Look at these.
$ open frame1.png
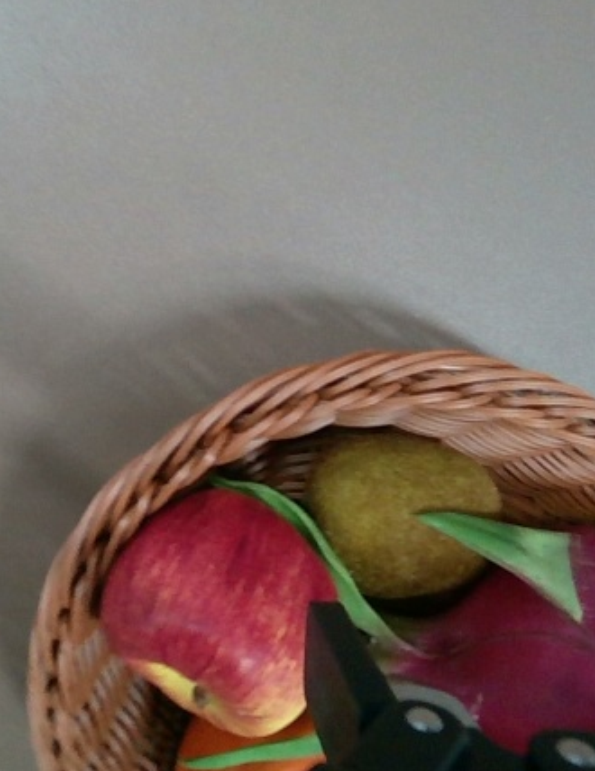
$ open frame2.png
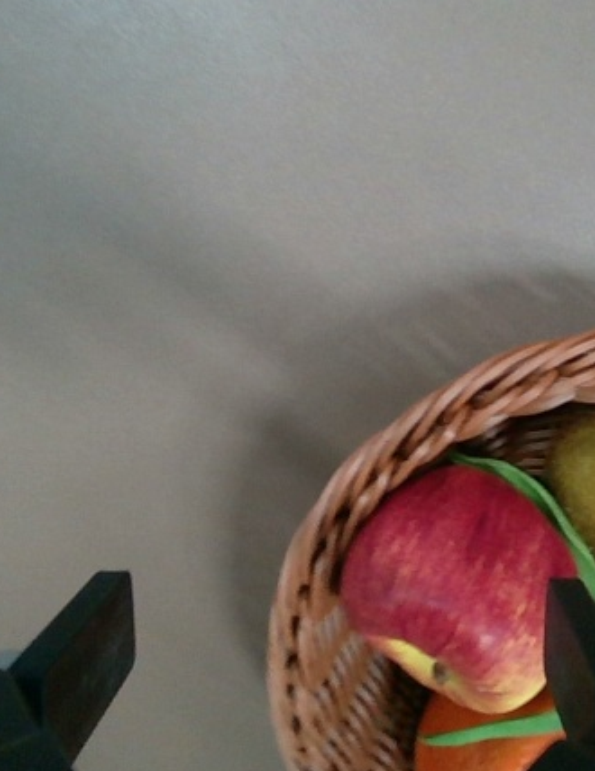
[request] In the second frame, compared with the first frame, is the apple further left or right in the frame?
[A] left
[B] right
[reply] B
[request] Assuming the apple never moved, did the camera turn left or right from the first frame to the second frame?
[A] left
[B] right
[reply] A
